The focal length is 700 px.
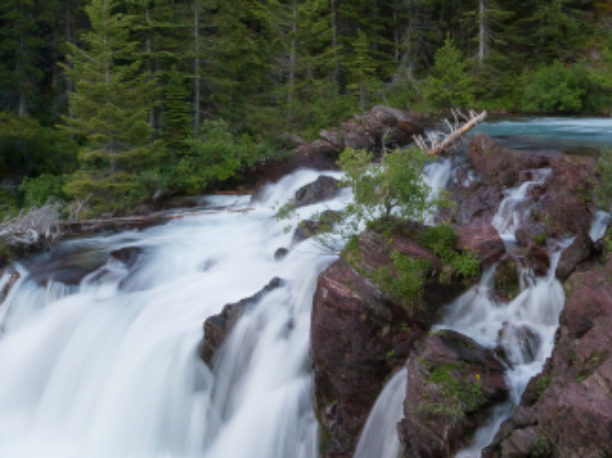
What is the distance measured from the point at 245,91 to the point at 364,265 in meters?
21.7

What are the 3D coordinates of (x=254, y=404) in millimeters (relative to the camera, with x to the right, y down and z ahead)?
(-589, 2812, 12955)

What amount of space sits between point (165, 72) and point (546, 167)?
1831 centimetres

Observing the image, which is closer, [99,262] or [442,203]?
[442,203]

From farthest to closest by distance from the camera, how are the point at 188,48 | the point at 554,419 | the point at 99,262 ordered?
the point at 188,48 → the point at 99,262 → the point at 554,419

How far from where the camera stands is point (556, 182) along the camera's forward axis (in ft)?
47.0

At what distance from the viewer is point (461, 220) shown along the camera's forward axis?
51.9 ft

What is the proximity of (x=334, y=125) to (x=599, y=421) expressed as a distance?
21.8m

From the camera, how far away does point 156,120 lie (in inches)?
1296

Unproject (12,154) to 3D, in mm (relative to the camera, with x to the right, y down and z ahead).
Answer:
(-11467, -3538, 33455)

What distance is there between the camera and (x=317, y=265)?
14.3 m

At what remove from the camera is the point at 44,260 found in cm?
1984

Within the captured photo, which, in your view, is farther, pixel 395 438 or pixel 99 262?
pixel 99 262

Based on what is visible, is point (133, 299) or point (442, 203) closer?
point (442, 203)

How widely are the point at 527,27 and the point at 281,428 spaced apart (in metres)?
31.9

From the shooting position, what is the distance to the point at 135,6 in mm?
32170

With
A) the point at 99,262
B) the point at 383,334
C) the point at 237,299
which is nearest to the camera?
the point at 383,334

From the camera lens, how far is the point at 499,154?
17.2m

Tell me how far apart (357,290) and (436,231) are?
2.11m

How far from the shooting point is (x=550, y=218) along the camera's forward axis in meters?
13.3

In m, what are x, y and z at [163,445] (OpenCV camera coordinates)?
(-2.08, 3.53, 13.75)

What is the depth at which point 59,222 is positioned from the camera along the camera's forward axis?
2185 cm

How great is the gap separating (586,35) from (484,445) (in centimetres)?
3168
